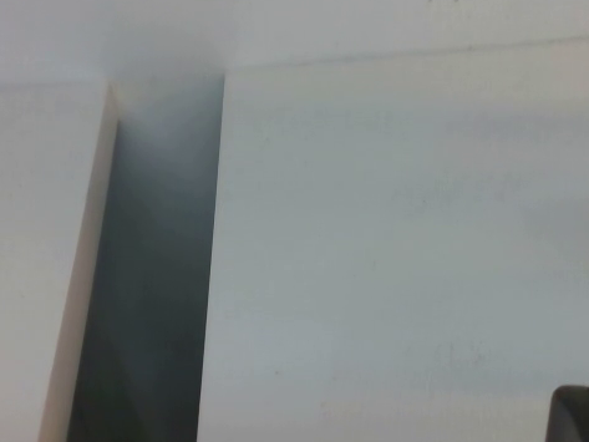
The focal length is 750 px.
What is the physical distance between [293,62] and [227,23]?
0.060m

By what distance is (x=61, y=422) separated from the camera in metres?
0.360

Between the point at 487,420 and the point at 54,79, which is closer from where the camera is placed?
the point at 487,420

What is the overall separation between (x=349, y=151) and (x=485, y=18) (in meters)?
0.179

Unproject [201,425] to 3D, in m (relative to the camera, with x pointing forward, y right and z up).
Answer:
(0.323, -0.040, -0.088)

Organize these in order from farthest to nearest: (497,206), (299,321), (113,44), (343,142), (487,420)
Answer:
(113,44)
(343,142)
(497,206)
(299,321)
(487,420)

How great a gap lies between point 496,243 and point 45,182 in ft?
0.962

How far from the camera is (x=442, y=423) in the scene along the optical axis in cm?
31.4

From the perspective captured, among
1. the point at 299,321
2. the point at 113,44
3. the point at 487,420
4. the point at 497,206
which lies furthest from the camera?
the point at 113,44

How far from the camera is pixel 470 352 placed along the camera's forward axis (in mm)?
344

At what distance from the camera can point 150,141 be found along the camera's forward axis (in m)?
0.646

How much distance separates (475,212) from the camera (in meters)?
0.430

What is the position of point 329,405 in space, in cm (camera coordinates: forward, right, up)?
(32.7, 1.5, -8.1)

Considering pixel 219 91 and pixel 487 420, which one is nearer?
pixel 487 420

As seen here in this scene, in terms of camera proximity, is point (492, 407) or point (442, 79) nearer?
point (492, 407)

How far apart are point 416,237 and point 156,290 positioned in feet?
1.294

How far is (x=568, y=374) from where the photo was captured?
12.99 inches

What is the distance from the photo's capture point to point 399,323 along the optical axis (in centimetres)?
36.4

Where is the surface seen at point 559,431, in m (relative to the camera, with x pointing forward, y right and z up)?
(0.105, 0.037, -0.030)

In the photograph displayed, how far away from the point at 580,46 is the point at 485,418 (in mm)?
372

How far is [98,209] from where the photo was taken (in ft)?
1.654

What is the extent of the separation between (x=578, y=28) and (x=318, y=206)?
28.5 centimetres

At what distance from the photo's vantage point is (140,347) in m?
0.796
